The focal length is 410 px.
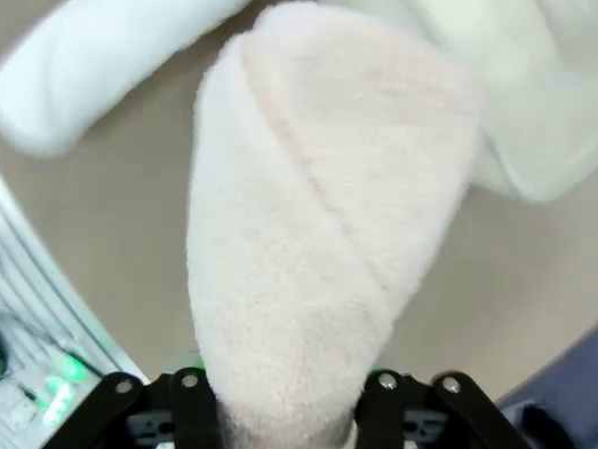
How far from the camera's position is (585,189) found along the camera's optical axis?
0.380 m

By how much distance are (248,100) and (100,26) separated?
7.74 inches

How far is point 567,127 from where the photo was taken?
0.271 meters

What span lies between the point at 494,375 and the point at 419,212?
1.442ft

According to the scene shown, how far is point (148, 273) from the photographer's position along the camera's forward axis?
0.338m

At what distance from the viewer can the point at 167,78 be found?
0.979ft

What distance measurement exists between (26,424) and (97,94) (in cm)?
52.6

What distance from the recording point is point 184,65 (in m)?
0.298

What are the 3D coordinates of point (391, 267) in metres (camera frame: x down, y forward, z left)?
(0.010, 0.091, -0.021)

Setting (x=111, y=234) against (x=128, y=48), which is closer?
(x=128, y=48)

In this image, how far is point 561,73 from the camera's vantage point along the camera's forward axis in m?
0.332

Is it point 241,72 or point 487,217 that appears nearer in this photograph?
point 241,72

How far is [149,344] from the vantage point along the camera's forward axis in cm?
35.6

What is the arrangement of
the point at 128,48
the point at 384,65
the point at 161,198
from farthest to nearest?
the point at 161,198, the point at 128,48, the point at 384,65

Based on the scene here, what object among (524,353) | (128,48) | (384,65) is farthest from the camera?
(524,353)

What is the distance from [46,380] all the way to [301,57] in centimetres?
59.6

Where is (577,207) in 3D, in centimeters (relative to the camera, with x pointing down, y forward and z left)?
(-1.9, 38.5, -30.8)

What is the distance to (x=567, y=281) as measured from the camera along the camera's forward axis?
0.411 m

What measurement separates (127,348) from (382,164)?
0.348 meters

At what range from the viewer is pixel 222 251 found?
0.310 ft

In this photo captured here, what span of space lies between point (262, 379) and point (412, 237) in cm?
4.9

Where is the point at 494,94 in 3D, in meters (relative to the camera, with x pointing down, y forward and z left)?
(-0.117, 0.335, -0.177)

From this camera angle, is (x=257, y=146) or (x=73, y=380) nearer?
(x=257, y=146)
